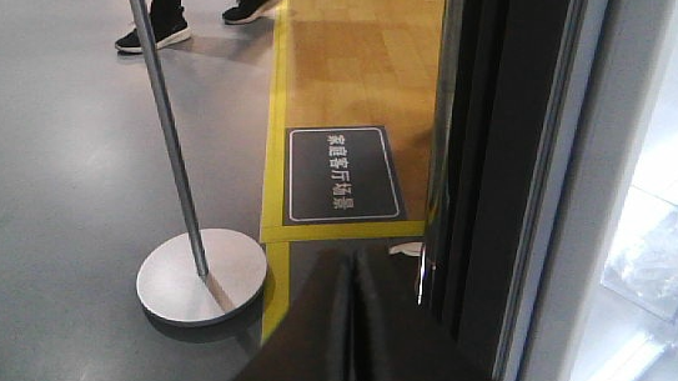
[INFO] fingertip distance (the fridge): 32.8 centimetres
